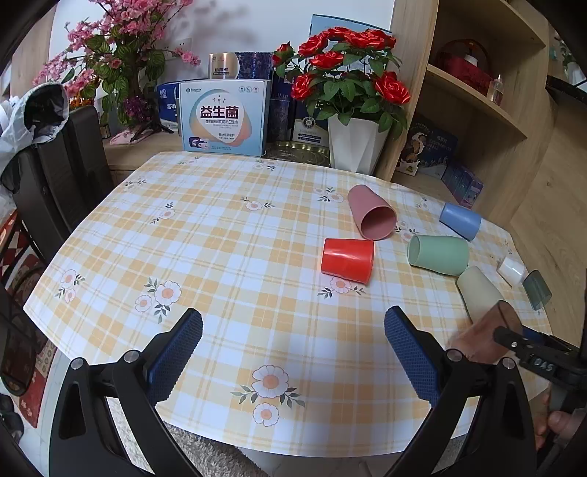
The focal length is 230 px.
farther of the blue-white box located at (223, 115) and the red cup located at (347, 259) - the blue-white box
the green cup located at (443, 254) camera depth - 32.0 centimetres
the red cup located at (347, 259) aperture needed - 6.8 centimetres
